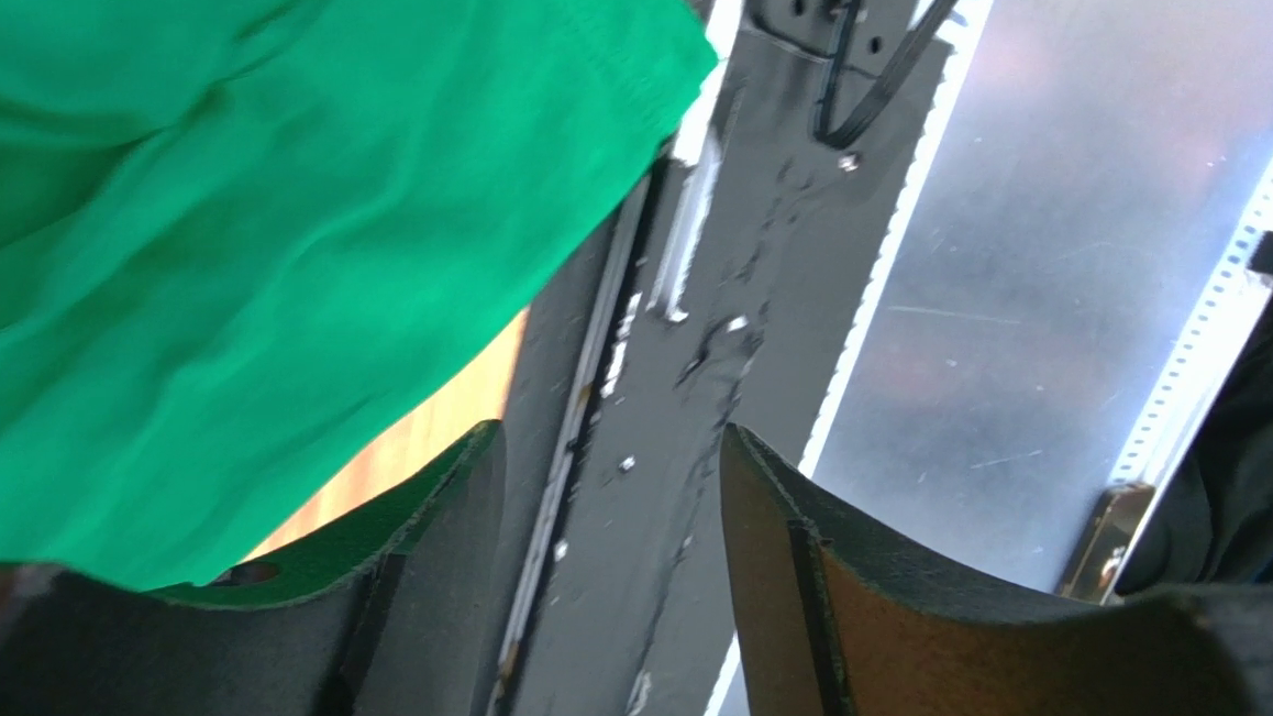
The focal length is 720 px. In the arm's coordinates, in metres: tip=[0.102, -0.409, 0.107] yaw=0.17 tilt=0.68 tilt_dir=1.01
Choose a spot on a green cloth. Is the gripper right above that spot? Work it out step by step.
Green cloth: pixel (270, 155)
Where the gripper would land: (478, 317)
Offset right in the image ~ -0.051 m
Offset up in the image ~ 0.051 m
Image right, in the arm's axes = (cos(yaw), sin(yaw)) = (cos(0.17), sin(0.17)) = (0.986, 0.169)
Image up, in the arm's axes = (-sin(yaw), cos(yaw)) = (-0.169, 0.986)
Move = offset right * image right + offset up * image up = -0.051 * (0.986, 0.169) + 0.051 * (-0.169, 0.986) = (-0.059, 0.042) m
Target = tip + move = (0.102, -0.409) + (-0.059, 0.042) = (0.043, -0.367) m
Length of the move = sqrt((-0.059)**2 + 0.042**2) = 0.072 m
Lined up (within 0.02 m)? 0.072 >= 0.02, so no
